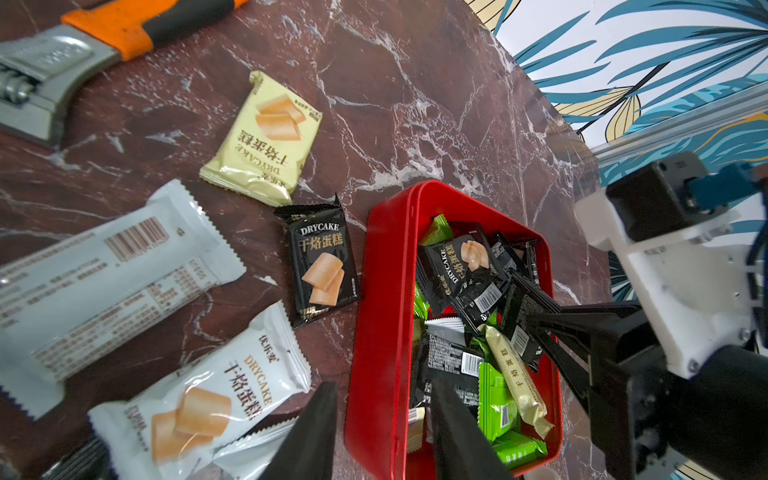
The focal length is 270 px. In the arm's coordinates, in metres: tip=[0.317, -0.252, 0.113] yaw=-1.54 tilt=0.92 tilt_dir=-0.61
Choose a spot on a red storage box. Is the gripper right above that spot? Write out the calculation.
Red storage box: pixel (401, 217)
Spot straight below the gripper: (293, 355)
Offset right in the picture ≈ 0.052 m
Offset up in the picture ≈ 0.081 m
Picture right, in the arm's axes = (cos(yaw), sin(yaw)) = (cos(-1.54), sin(-1.54)) = (0.031, -1.000)
Picture up, in the arm's axes = (-sin(yaw), cos(yaw)) = (1.000, 0.031)
Move = offset right * picture right + offset up * picture up = 0.052 * (0.031, -1.000) + 0.081 * (1.000, 0.031) = (0.083, -0.049) m
Goal = tip + move = (0.317, -0.252) + (0.083, -0.049) = (0.400, -0.301) m
Distance to move = sqrt(0.083^2 + (-0.049)^2) = 0.096 m
Lined up (within 0.02 m)? 0.096 >= 0.02, so no
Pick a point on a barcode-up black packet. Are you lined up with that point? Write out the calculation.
Barcode-up black packet: pixel (526, 297)
Spot straight below the gripper: (293, 355)
Offset right in the picture ≈ 0.187 m
Offset up in the picture ≈ 0.033 m
Picture right, in the arm's axes = (cos(yaw), sin(yaw)) = (cos(-1.54), sin(-1.54)) = (0.031, -1.000)
Picture up, in the arm's axes = (-sin(yaw), cos(yaw)) = (1.000, 0.031)
Move = offset right * picture right + offset up * picture up = 0.187 * (0.031, -1.000) + 0.033 * (1.000, 0.031) = (0.039, -0.186) m
Goal = tip + move = (0.317, -0.252) + (0.039, -0.186) = (0.356, -0.438) m
Distance to move = sqrt(0.039^2 + (-0.186)^2) = 0.190 m
Lined up (within 0.02 m)? 0.190 >= 0.02, so no
